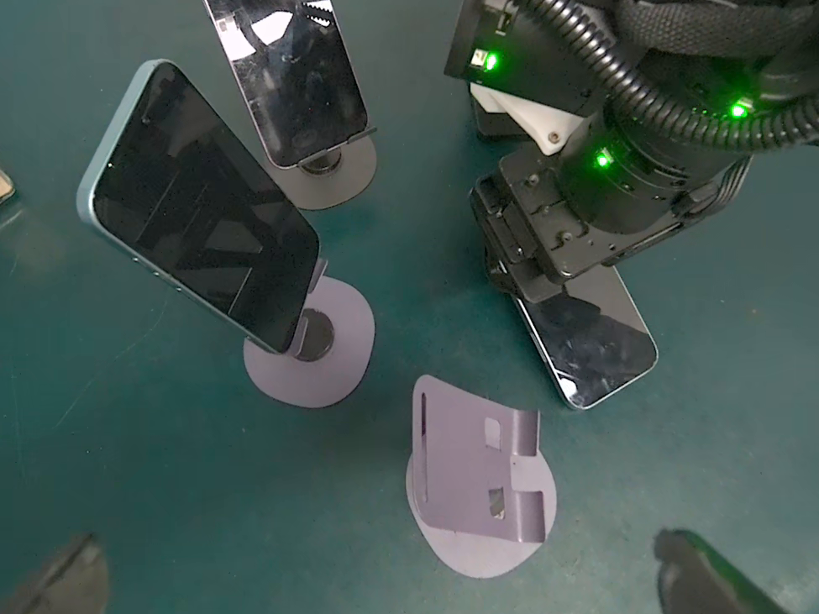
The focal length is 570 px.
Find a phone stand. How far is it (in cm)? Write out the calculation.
Location: (308, 377)
Endpoints: (271, 396), (362, 296)
Apparent span = √((362 − 271)² + (396 − 296)²) = 135 px
Real span ≈ 8.4 cm
Distance = focal length × real span ÷ apparent span = 570 × 8.4 ÷ 135 = 35.5 cm
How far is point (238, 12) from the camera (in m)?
0.330
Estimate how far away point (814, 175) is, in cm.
42.0
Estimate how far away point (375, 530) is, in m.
0.323
